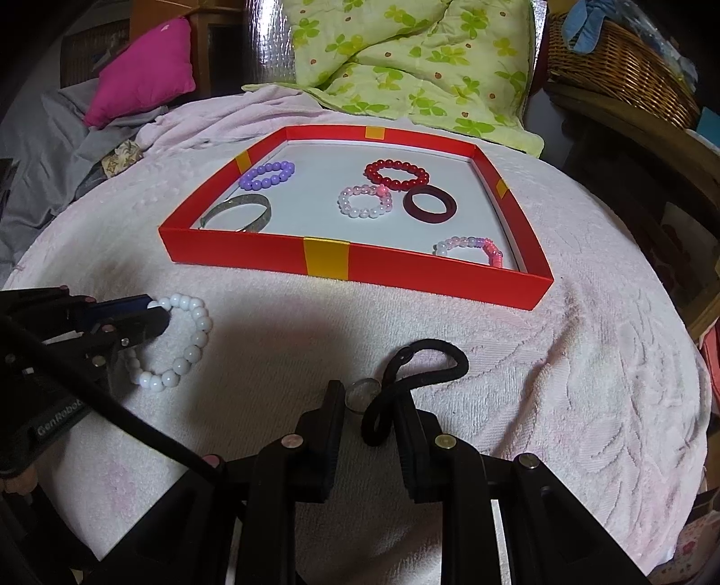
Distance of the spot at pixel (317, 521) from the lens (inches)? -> 3.4 in or so.
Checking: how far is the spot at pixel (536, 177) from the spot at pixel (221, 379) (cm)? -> Close to 50.1 cm.
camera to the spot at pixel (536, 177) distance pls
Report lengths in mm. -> The spot at pixel (536, 177) sits about 354 mm away.
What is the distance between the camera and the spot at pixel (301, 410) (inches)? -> Close to 4.6 in.
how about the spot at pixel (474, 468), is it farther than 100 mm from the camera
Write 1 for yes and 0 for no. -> 0
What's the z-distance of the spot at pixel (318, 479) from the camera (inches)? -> Roughly 2.6 in.
